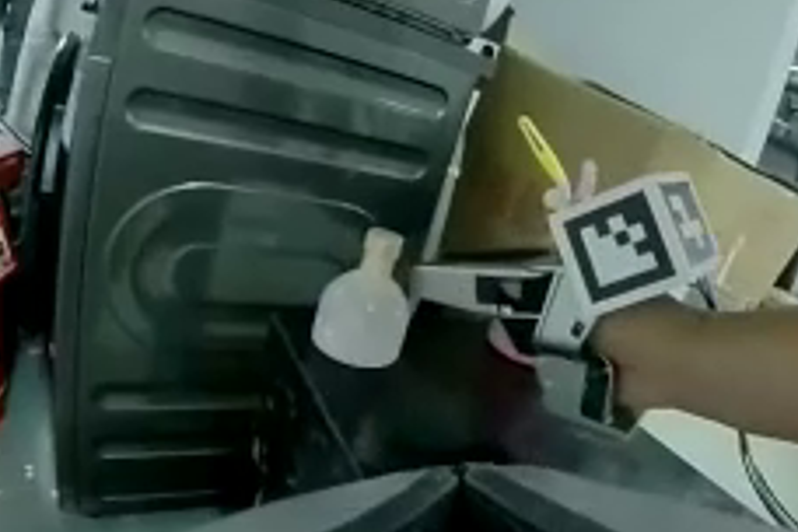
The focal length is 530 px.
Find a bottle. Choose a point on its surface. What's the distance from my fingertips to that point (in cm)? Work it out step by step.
Where the fingertips would meet: pixel (483, 465), depth ≈ 11.0 cm
Bottle: pixel (362, 309), depth ≈ 42.5 cm
Ahead = object depth − fingertip depth = 42.5 − 11.0 = 31.5 cm
Right of the fingertips ≈ -7.7 cm
Down from the fingertips ≈ 1.8 cm
Distance = √(ahead² + right² + down²) = √(31.5² + (-7.7)² + 1.8²) = 32.5 cm
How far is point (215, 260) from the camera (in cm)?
66.5
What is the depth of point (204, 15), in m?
0.547
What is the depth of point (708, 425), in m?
0.519
